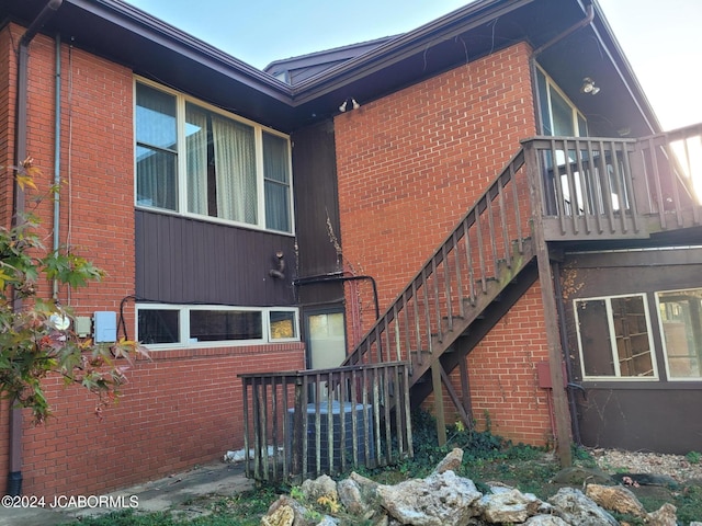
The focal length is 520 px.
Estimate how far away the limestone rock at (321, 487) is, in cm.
413.3
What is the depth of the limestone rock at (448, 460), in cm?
485.5
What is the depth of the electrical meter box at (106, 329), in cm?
583.2
